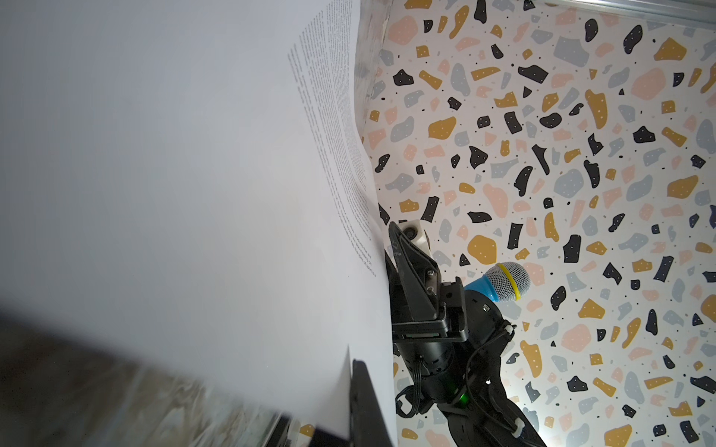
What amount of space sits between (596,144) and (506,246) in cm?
26.5

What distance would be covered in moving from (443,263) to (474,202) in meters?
0.14

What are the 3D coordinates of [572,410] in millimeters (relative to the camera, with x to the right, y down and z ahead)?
(474, 350, 534)

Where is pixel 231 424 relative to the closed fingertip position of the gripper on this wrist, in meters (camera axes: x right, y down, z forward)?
(-0.072, 0.055, 0.055)

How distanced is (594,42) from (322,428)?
2.529 feet

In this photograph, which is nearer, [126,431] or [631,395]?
[126,431]

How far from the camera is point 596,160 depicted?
51.7 centimetres

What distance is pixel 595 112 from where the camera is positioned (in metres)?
0.51

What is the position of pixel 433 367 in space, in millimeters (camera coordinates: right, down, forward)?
(81, 124, 251)

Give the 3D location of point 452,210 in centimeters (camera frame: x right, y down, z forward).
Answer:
(21.2, -4.9, 52.8)

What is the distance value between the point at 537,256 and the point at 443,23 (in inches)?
19.48

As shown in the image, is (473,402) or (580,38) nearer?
(473,402)

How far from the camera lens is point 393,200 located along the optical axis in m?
0.53

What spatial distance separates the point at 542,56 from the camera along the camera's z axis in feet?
1.66

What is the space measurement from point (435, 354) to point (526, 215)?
1.410 feet

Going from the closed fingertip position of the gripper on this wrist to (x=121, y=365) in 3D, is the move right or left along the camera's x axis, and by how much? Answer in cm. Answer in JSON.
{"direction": "left", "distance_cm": 6.1}

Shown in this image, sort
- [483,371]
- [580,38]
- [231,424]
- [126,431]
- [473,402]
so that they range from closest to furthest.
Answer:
[126,431], [231,424], [473,402], [483,371], [580,38]

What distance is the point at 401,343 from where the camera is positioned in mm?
235

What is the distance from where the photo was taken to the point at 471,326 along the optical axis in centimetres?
28.0

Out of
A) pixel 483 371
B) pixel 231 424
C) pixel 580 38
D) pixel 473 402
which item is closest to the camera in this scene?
pixel 231 424

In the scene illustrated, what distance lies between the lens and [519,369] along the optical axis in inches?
21.06

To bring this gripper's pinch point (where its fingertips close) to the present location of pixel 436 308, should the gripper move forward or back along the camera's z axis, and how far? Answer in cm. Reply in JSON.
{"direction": "forward", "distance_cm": 11.3}

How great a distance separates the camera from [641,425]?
533 mm

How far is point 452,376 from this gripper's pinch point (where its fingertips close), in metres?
0.21

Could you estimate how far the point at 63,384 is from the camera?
0.05 meters

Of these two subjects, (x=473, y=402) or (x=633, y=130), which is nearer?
(x=473, y=402)

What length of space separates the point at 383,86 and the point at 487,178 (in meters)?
0.28
